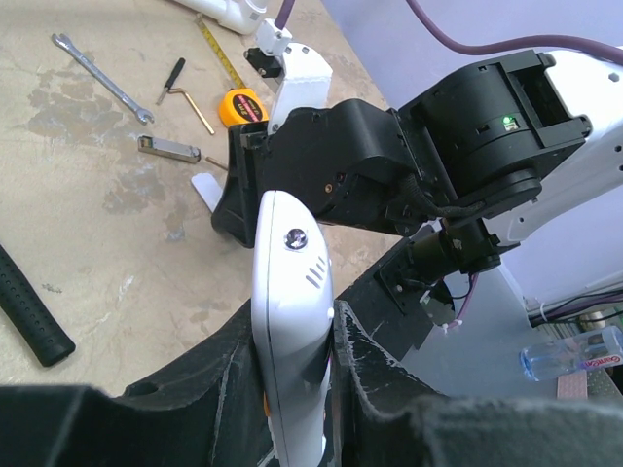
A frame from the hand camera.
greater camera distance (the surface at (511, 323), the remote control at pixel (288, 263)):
surface at (511, 323)
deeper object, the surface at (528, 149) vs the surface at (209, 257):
surface at (209, 257)
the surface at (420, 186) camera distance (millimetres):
235
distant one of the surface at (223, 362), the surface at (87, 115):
surface at (87, 115)
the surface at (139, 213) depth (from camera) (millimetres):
365
